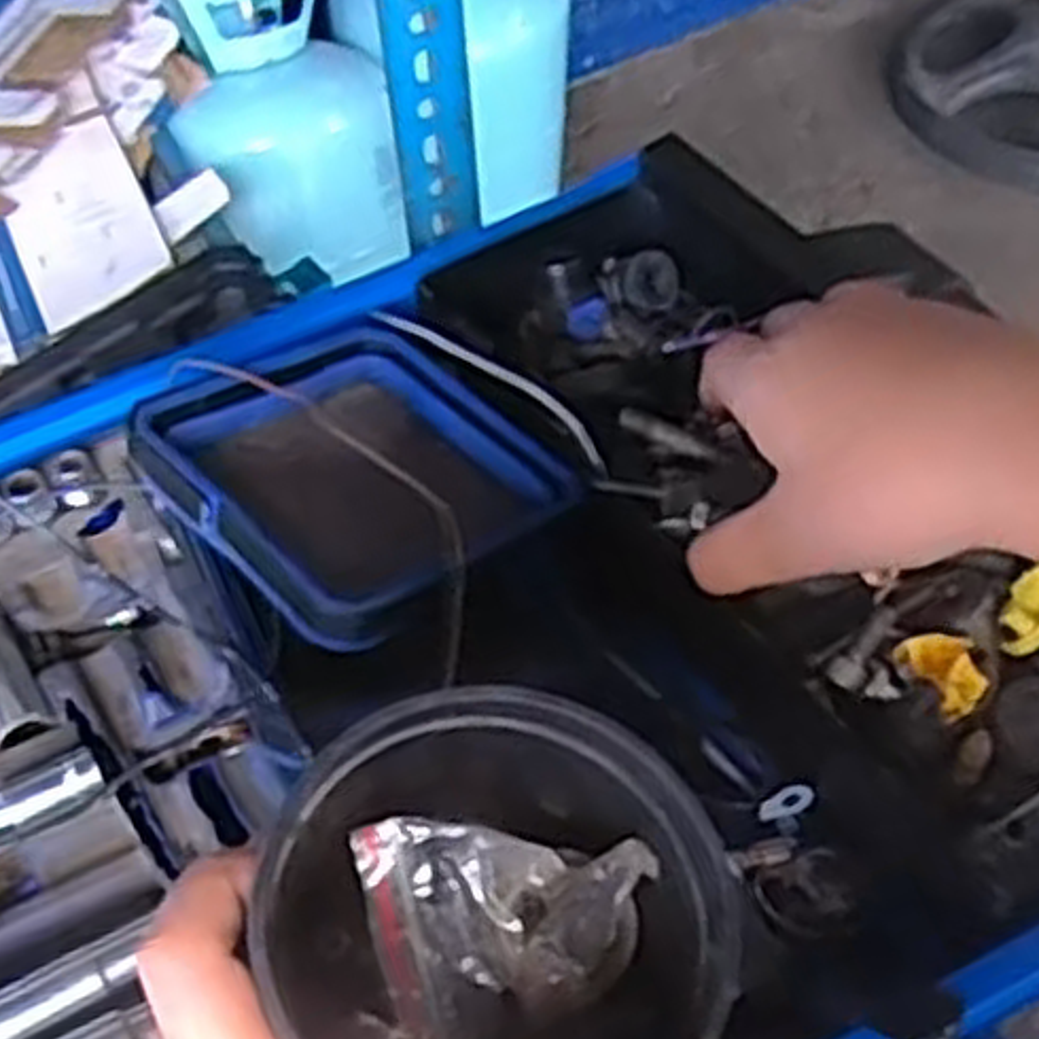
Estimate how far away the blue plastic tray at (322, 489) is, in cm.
48.0
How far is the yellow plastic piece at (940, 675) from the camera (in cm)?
42.9
